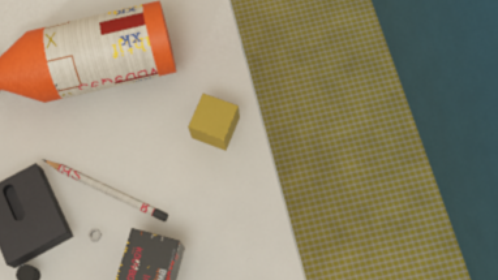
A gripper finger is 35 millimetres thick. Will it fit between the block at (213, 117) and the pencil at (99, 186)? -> yes
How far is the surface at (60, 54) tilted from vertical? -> 74 deg
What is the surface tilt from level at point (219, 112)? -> 0 deg
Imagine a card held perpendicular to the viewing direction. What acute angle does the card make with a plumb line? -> 73 deg
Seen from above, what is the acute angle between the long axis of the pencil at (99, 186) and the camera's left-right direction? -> 24 deg
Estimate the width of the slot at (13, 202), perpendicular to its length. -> 10 millimetres
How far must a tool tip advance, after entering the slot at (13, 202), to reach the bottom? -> 9 millimetres
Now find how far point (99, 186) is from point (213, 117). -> 113 millimetres
